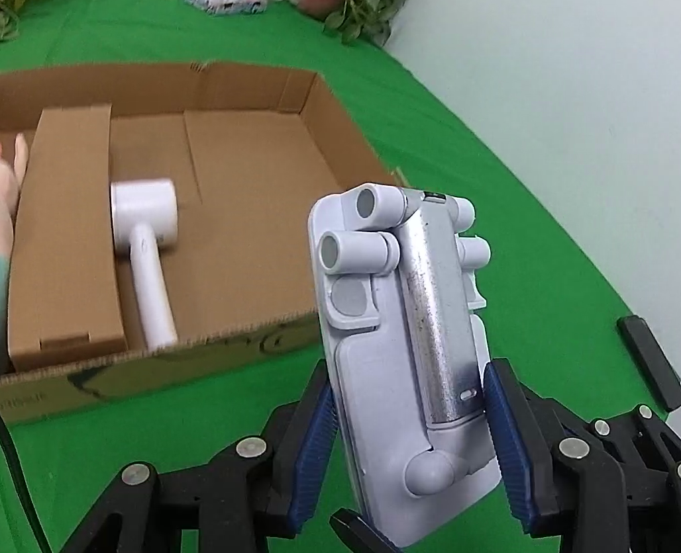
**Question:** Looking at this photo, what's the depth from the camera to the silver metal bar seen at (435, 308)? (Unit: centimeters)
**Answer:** 11.4 cm

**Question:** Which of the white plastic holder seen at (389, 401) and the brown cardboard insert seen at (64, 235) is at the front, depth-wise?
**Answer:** the white plastic holder

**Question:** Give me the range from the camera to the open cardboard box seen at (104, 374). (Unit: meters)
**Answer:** 0.211 m

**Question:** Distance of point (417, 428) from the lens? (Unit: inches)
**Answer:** 4.4 in

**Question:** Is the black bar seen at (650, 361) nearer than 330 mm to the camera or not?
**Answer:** no

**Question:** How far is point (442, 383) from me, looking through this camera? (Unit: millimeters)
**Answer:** 111 mm

